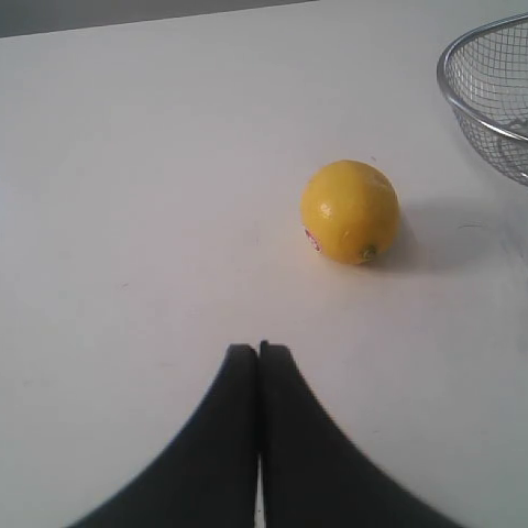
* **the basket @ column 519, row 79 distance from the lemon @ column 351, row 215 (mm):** 250
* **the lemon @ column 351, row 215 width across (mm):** 53
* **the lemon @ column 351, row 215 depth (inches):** 11.3
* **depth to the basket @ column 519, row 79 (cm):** 43.9
